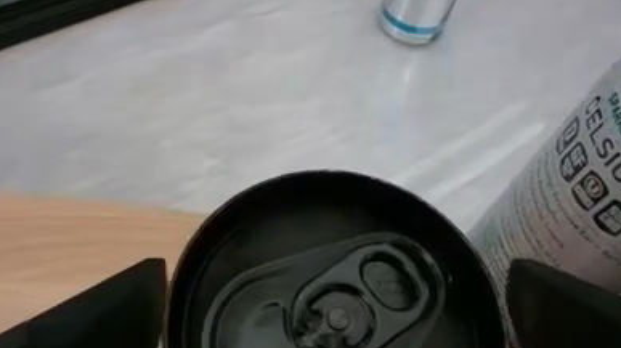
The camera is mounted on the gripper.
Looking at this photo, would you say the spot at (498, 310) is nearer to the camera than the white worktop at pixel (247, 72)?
Yes.
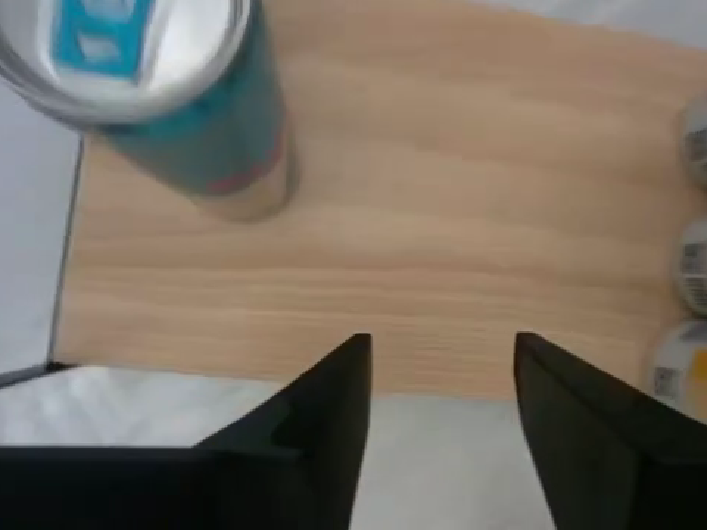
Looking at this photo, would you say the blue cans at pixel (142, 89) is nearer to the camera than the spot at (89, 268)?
Yes.
